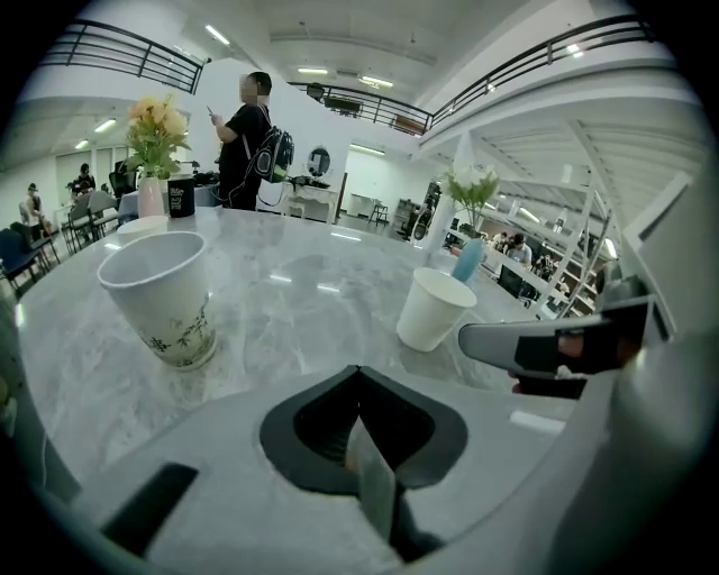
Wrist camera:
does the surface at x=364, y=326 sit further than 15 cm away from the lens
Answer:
Yes
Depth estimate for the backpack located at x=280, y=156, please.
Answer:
98.7 cm
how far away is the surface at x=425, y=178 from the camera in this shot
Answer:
453.2 cm
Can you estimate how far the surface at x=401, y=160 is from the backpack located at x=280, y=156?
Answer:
469.0 cm
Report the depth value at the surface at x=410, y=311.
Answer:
16.7 cm
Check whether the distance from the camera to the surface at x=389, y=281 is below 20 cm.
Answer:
No
